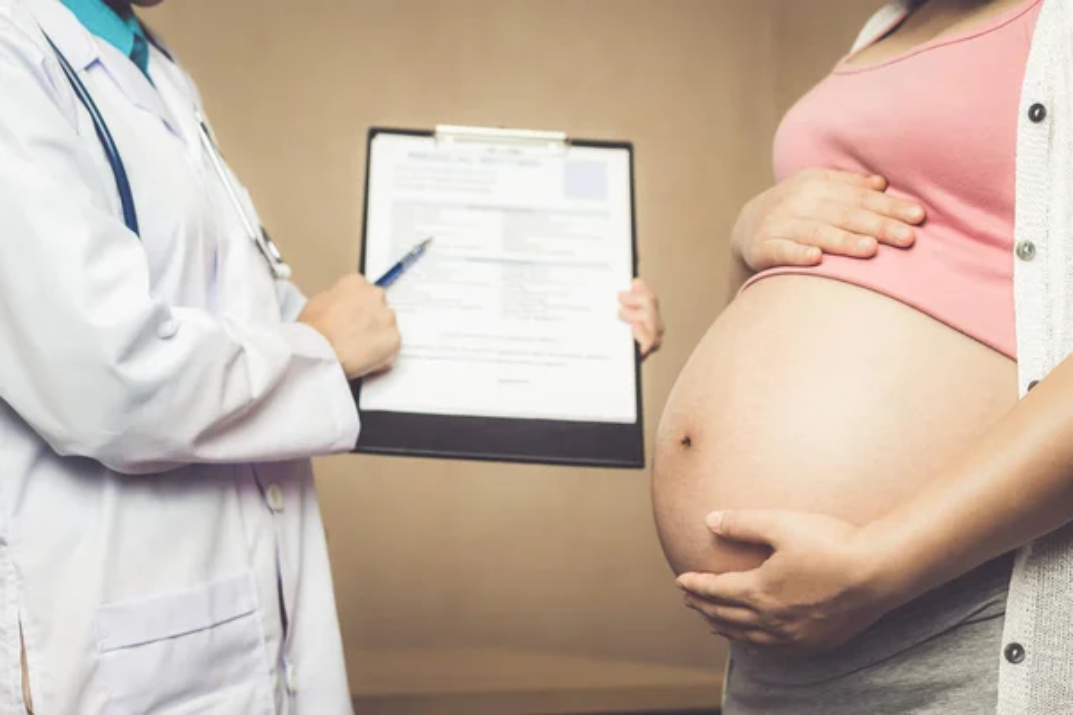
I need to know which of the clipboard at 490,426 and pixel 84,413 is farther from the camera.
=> The clipboard at 490,426, by depth.
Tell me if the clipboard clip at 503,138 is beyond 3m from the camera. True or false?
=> false
